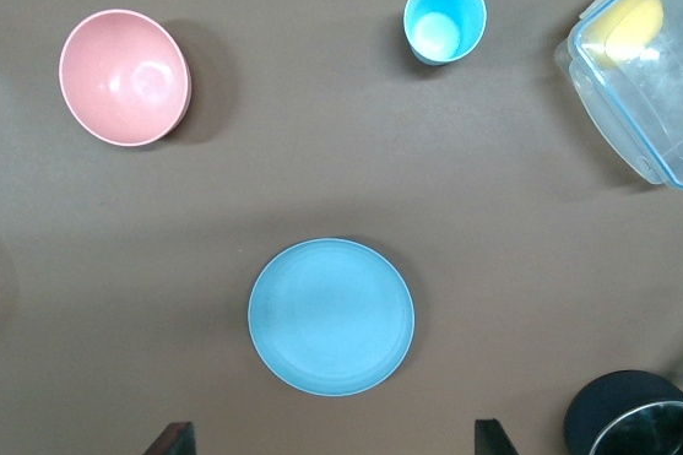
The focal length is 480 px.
Q1. In which lateral direction, left or right, does the blue plate at (331, 310) sit relative to the gripper?
(1) right (2) left
A1. 2

